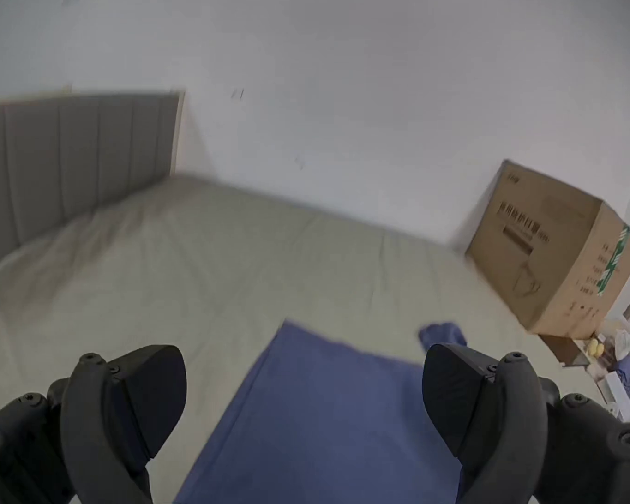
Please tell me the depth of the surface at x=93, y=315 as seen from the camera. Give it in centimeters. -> 35.6
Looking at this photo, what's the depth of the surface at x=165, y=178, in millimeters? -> 995
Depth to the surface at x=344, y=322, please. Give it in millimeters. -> 557
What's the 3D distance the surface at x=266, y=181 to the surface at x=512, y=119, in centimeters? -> 121.0
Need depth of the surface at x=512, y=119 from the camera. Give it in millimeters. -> 892
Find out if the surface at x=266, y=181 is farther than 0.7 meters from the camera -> yes
